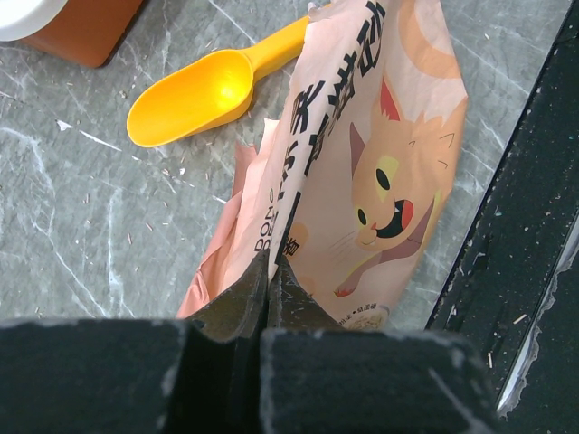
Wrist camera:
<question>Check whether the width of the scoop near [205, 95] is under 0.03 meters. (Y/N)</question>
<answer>N</answer>
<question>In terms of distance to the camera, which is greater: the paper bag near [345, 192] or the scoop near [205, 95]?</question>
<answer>scoop</answer>
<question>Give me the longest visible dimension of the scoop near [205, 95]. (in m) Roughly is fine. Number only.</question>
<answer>0.16</answer>
